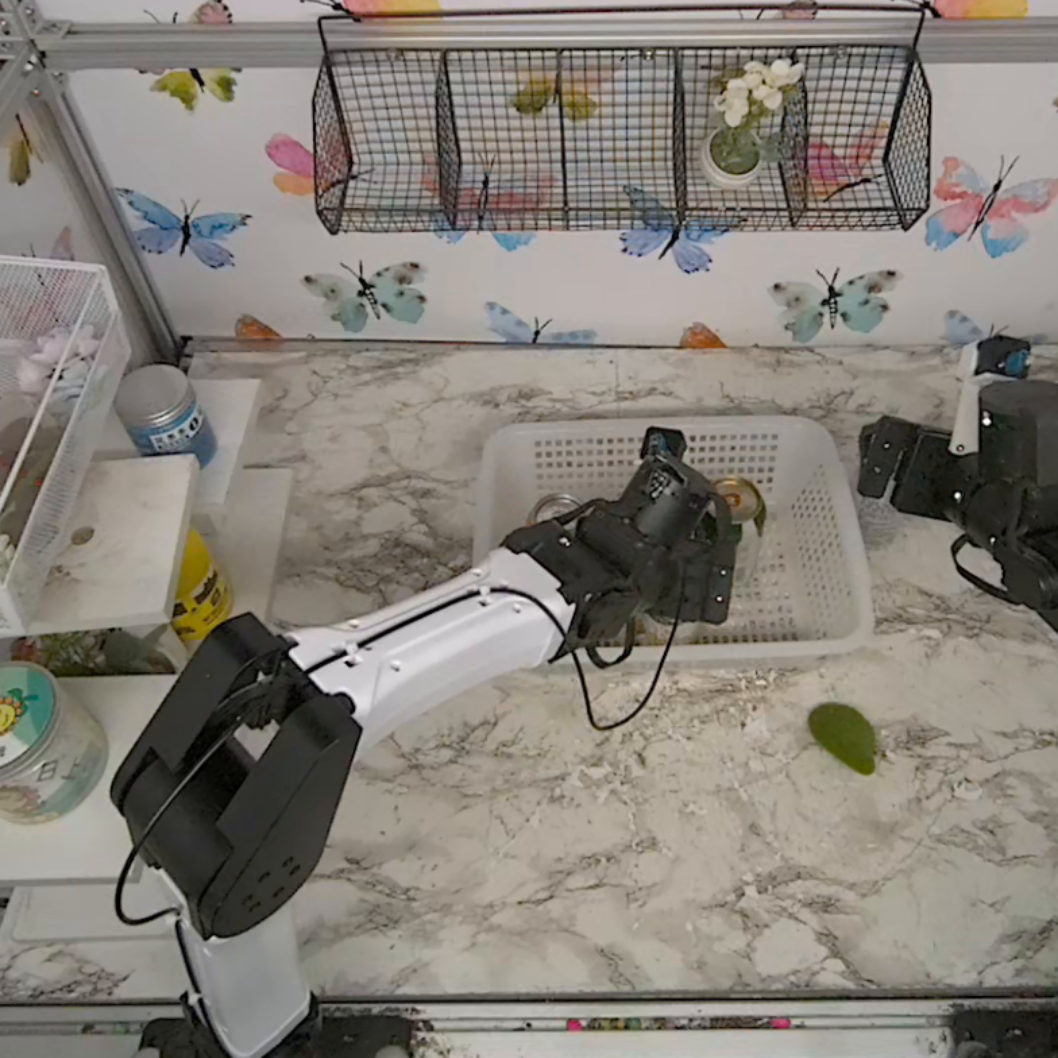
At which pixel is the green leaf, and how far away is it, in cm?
(849, 738), 91.1 cm
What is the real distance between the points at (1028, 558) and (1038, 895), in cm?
37.8
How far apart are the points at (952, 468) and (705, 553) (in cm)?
19.7
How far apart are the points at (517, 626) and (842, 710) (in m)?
0.457
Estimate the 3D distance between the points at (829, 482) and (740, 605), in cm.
15.0
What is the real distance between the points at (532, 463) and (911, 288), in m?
0.503
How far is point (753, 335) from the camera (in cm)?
124.0
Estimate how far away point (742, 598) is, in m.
1.009
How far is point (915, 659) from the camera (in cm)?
97.5
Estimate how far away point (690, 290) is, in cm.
119.0
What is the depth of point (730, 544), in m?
0.820
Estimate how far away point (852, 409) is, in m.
1.179
